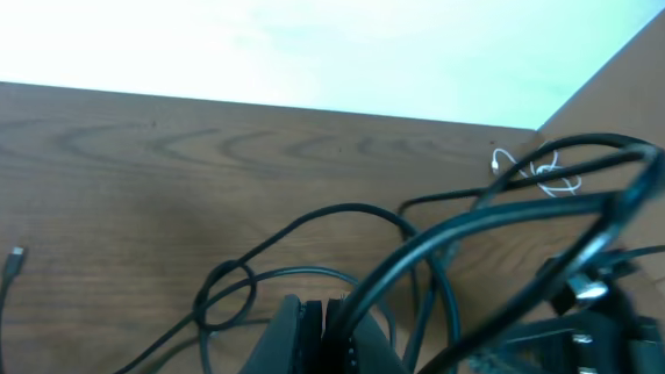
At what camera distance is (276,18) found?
531 millimetres

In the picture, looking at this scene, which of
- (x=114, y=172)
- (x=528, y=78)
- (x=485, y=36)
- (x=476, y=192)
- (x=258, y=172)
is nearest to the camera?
(x=114, y=172)

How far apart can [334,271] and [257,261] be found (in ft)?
0.34

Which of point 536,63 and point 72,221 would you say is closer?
point 72,221

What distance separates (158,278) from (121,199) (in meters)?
0.11

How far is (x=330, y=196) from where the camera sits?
0.58 meters

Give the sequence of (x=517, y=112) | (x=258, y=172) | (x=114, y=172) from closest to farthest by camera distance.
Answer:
1. (x=114, y=172)
2. (x=258, y=172)
3. (x=517, y=112)

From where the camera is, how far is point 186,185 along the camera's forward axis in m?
0.49

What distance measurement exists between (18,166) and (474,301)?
24.45 inches

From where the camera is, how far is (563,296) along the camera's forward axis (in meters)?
0.31

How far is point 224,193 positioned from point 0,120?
0.28 m

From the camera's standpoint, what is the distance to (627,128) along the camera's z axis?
0.80m

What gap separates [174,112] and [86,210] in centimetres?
20.4

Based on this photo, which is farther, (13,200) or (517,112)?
(517,112)

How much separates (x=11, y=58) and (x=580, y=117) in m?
1.07

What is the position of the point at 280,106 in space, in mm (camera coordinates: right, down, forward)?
(-92, -143, 665)

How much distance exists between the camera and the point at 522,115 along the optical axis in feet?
2.97

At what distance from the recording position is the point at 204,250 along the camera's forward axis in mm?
449

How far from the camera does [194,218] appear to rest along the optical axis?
46.9cm

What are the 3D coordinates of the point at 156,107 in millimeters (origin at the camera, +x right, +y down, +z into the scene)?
(-264, -119, 556)

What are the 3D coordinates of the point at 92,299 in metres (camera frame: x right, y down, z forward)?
(-0.243, 0.113, 0.372)

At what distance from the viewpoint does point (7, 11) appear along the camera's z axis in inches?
16.85
